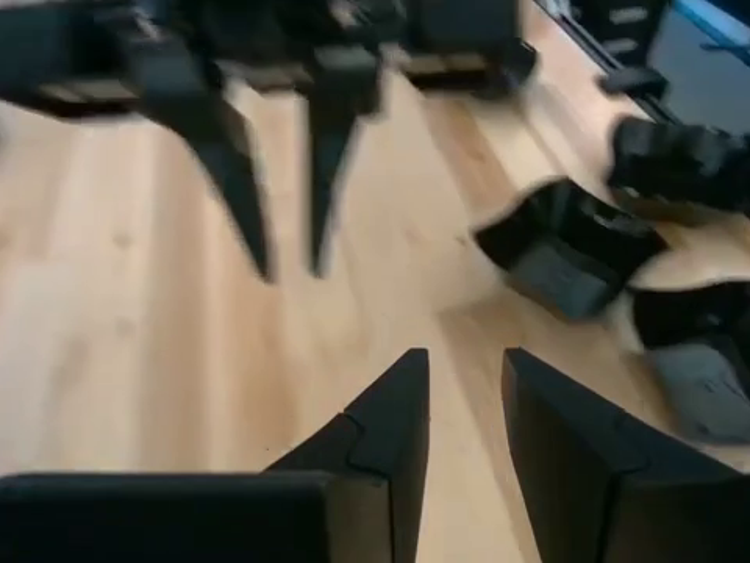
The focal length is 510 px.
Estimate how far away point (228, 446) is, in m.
0.26
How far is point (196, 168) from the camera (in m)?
0.39
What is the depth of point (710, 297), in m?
0.27
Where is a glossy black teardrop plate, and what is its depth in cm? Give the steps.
Position in the image: (569, 247)
Endpoints: (525, 198), (617, 293)
Size in pixels = √((617 - 525)² + (293 - 198)²) = 132 px
Actual size ≈ 8.2 cm
Distance from the camera = focal length · actual size / size in pixels = 510 · 8.2 / 132 = 31.7 cm
